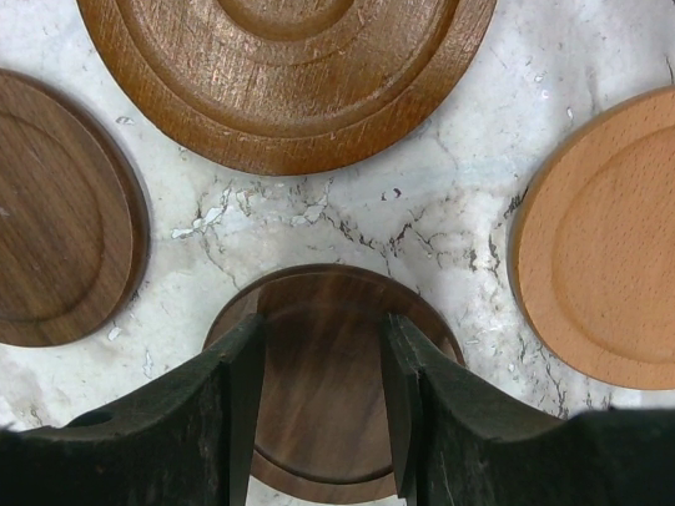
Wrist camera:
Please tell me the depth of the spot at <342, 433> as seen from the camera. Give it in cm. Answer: Around 16.4 cm.
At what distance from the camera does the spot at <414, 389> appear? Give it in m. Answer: Estimated at 0.089 m.
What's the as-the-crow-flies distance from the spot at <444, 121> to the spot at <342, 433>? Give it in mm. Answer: Around 105 mm.
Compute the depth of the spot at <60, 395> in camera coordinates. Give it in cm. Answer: Estimated at 18.1 cm.
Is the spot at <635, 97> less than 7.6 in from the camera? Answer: Yep.
